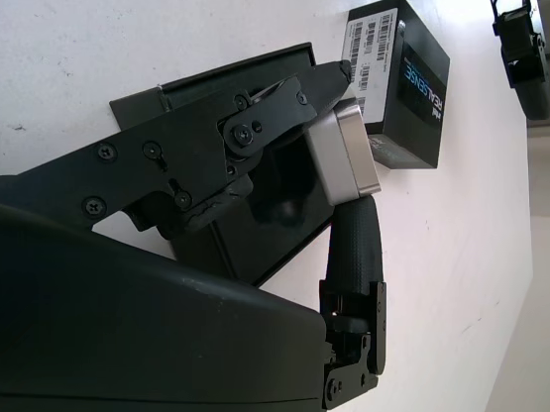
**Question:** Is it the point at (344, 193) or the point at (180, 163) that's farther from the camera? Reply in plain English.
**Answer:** The point at (344, 193) sits farther back.

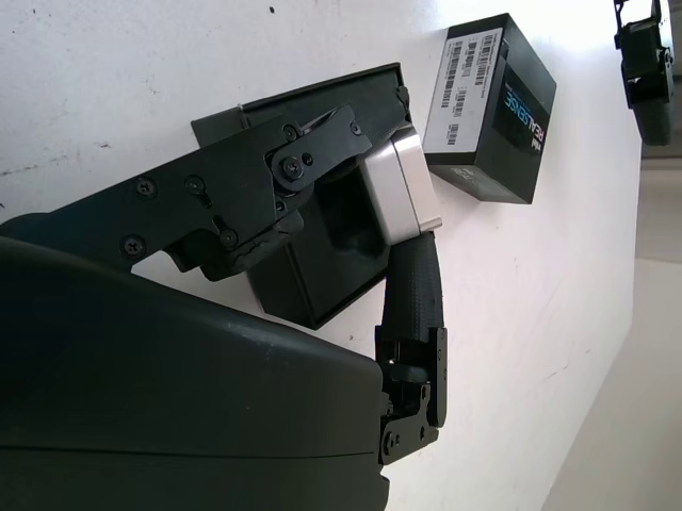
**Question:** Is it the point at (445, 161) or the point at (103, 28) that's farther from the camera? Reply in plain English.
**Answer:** The point at (445, 161) sits farther back.

